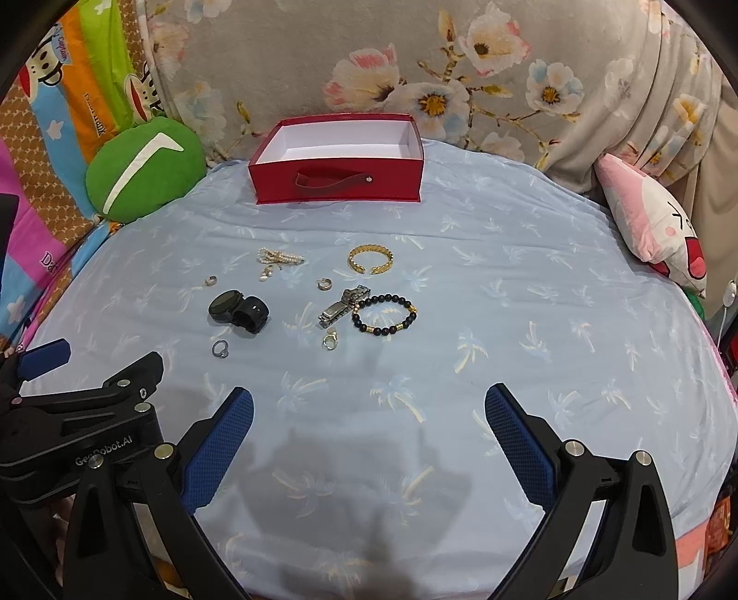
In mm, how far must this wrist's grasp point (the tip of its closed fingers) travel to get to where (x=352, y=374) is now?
138

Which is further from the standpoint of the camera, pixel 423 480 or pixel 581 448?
pixel 423 480

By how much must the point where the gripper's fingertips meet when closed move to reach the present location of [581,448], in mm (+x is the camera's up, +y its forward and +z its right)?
(-4, -69, 61)

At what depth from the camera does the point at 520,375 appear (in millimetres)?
261

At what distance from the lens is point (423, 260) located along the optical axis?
0.385m

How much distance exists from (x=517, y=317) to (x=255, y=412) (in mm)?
306

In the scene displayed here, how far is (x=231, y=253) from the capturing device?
0.399 meters

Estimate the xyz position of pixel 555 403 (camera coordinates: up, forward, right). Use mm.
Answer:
(-95, 235, 187)

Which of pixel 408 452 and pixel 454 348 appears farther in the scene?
pixel 454 348

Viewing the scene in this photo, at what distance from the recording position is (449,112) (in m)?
0.559

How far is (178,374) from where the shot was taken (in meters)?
0.253

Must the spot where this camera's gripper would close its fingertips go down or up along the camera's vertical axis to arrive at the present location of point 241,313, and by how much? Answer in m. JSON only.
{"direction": "up", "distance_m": 0.033}

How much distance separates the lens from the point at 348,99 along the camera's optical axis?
54.7 centimetres

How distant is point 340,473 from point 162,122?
92.0 centimetres

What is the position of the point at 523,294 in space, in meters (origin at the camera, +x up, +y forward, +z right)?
(0.022, 0.344, 0.203)

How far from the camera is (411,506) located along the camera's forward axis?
18.1 cm

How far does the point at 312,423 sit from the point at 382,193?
0.424m

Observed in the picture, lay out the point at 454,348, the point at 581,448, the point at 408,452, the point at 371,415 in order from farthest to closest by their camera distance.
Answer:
the point at 454,348
the point at 371,415
the point at 408,452
the point at 581,448

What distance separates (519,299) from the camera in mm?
336

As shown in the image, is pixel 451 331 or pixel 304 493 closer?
pixel 304 493

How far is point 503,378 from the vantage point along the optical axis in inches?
10.22

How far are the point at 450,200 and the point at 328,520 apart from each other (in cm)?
54.9

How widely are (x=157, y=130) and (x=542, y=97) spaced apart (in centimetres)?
100.3

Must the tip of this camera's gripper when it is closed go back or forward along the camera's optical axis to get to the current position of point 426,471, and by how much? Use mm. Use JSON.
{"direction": "forward", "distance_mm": 72}

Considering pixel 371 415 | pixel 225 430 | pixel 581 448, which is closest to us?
pixel 581 448

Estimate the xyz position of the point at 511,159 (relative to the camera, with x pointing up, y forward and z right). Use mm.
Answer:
(411, 633, 382)

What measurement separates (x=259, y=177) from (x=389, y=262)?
0.314 m
